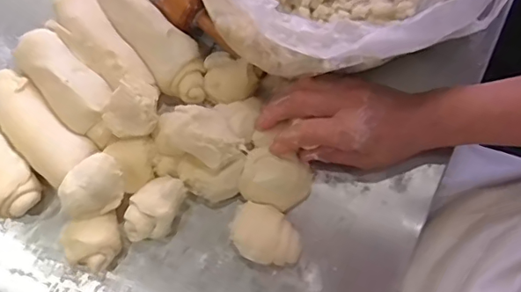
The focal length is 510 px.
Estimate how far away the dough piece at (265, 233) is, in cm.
47.0
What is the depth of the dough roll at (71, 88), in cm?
49.5
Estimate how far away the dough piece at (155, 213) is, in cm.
46.9
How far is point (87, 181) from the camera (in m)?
0.43
